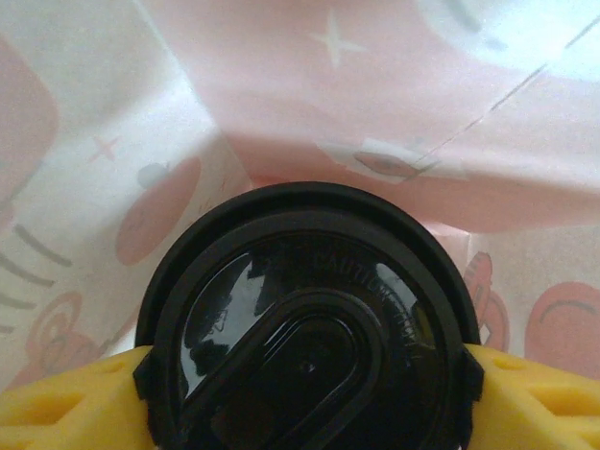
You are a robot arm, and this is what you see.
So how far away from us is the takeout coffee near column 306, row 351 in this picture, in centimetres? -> 8.3 cm.
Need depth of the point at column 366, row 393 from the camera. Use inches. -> 3.2 in.
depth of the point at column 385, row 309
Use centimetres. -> 8.5 cm.
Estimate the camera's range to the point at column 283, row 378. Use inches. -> 3.3 in.
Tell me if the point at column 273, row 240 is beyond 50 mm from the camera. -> Yes.
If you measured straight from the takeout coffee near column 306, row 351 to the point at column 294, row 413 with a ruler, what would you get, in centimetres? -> 1.4 cm.
